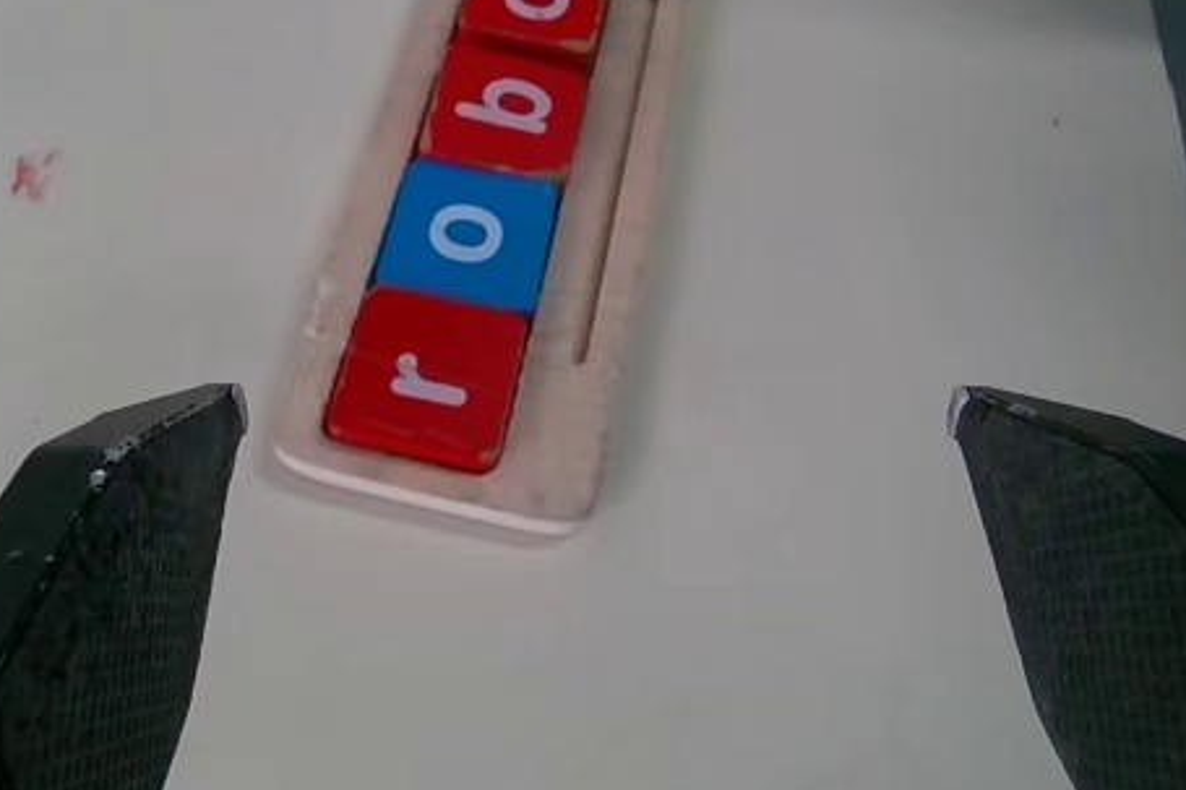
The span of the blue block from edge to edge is 3.1 centimeters.
